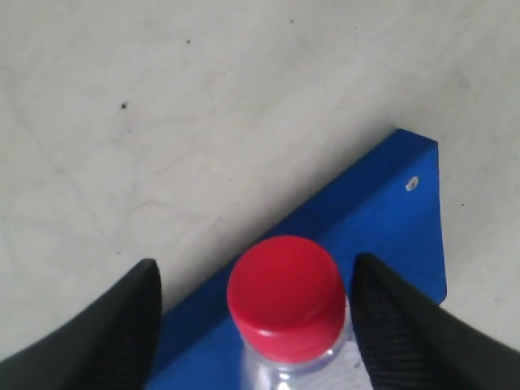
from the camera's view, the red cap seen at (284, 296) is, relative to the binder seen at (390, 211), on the left.
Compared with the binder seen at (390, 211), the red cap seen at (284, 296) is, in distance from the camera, closer.
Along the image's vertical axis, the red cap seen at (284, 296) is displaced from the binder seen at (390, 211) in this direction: down.
